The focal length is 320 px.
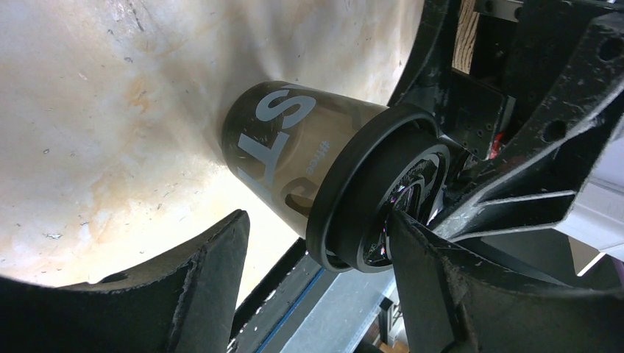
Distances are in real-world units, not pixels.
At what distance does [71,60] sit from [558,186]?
0.724 ft

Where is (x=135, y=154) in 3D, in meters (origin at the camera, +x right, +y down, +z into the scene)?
(-0.087, -0.011, 0.152)

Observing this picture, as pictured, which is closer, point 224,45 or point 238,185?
point 224,45

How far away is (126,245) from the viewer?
17.0 centimetres

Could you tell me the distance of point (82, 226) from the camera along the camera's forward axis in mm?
146

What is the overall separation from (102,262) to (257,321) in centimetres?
20.0

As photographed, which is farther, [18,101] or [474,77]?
[474,77]

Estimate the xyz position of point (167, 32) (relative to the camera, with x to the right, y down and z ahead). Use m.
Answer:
(-0.066, -0.064, 0.139)

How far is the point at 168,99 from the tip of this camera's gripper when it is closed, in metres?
0.09

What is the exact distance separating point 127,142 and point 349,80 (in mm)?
182

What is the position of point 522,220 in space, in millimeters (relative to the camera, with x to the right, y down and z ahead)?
(111, 24, 170)

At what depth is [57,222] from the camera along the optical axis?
13.7 centimetres

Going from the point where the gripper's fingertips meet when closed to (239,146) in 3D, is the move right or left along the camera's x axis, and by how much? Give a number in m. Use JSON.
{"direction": "left", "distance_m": 0.041}

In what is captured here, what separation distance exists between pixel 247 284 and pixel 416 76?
0.713 ft

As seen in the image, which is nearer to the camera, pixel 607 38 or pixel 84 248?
pixel 607 38

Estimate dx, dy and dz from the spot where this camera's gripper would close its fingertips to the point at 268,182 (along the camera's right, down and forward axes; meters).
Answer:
(-0.023, -0.016, 0.002)

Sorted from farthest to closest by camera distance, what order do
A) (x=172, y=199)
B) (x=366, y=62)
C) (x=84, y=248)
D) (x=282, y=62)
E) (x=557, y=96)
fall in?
(x=366, y=62) → (x=282, y=62) → (x=172, y=199) → (x=84, y=248) → (x=557, y=96)

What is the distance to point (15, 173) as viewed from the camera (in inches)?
4.66

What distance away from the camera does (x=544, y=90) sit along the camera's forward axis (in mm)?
154

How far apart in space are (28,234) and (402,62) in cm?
32.5

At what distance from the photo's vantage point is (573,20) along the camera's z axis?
132 millimetres

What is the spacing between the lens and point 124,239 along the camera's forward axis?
0.17 m

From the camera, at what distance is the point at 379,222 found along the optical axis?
130 millimetres

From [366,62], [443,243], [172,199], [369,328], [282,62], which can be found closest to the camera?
[443,243]

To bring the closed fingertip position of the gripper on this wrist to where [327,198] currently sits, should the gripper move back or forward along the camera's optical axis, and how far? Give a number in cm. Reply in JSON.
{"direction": "back", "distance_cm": 2.6}

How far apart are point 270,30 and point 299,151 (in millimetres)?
87

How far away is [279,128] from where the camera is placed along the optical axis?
15.1 centimetres
